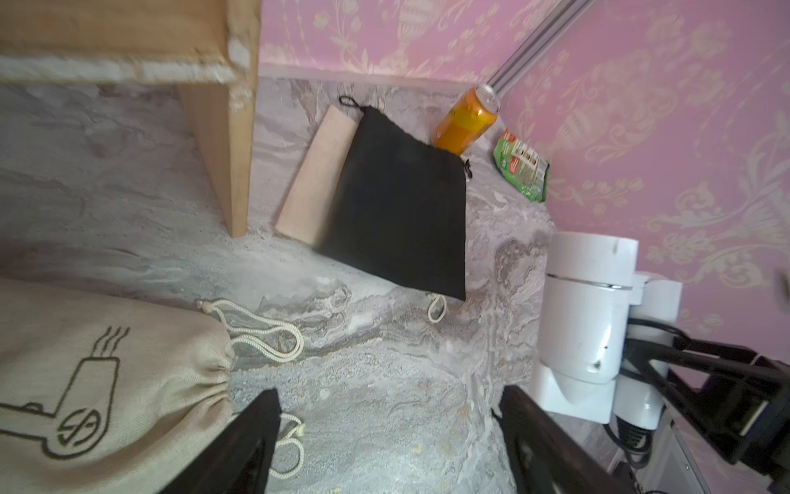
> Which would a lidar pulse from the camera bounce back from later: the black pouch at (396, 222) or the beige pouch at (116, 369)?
the black pouch
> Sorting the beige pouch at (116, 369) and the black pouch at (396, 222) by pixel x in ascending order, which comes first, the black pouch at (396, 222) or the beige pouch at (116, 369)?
the beige pouch
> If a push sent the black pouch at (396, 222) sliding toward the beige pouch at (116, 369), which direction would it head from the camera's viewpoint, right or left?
left
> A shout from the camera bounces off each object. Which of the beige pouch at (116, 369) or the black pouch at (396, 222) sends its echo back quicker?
the beige pouch
